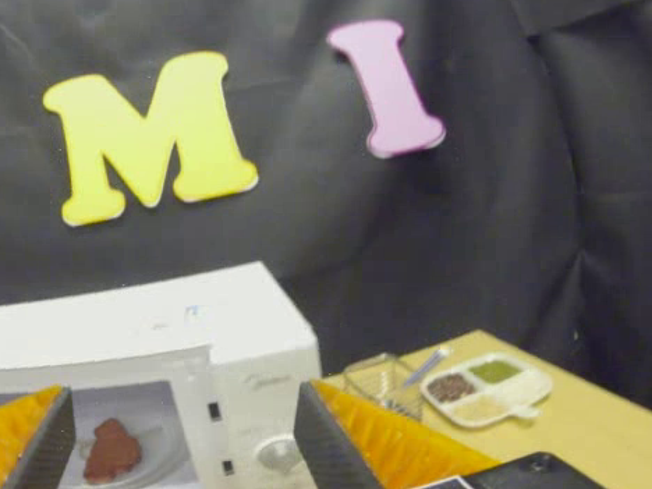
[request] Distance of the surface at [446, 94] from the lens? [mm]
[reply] 856 mm.
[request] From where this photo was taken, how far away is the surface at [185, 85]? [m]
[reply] 0.719 m.
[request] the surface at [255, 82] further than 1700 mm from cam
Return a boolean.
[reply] False
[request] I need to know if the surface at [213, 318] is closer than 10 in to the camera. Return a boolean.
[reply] False
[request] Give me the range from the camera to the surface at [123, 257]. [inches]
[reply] 27.8 in.
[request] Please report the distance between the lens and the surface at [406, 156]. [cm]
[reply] 83.8 cm.
